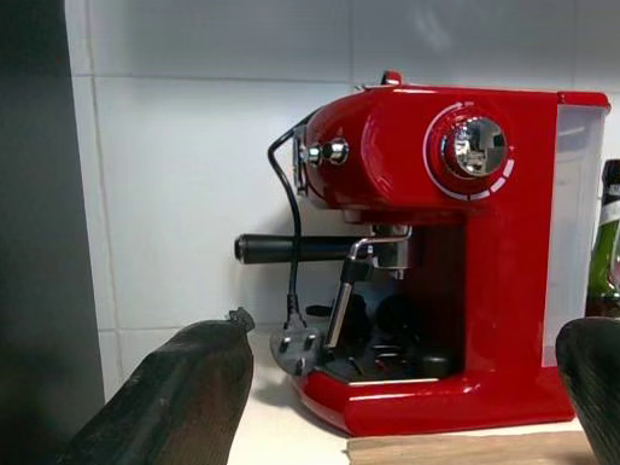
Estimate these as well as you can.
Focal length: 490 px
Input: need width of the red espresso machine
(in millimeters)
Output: 292mm
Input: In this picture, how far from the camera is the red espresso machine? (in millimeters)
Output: 393mm
